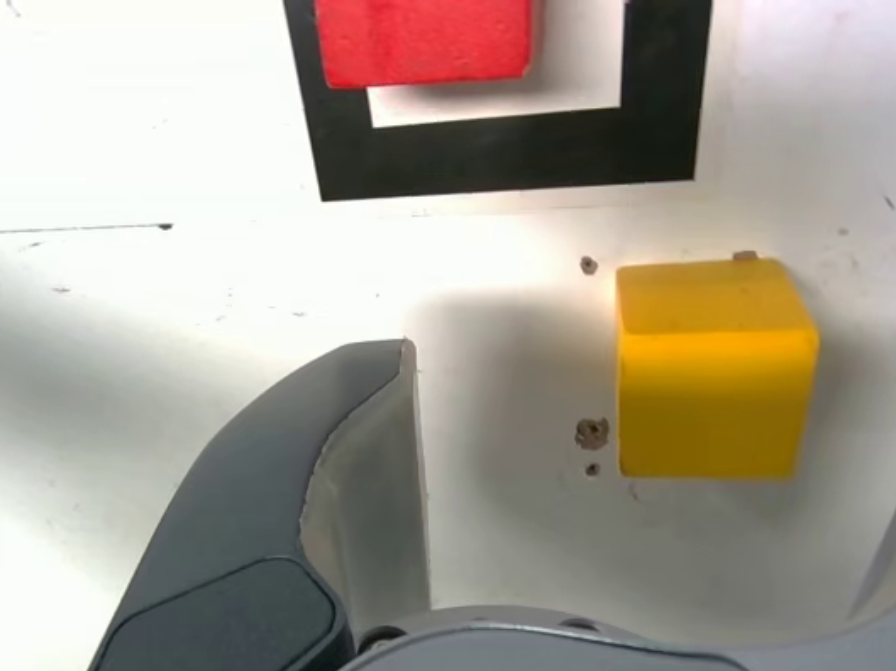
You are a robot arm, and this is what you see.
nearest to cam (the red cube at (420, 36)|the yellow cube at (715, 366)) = The red cube
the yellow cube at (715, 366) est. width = 40mm
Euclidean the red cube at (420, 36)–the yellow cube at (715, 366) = 90mm
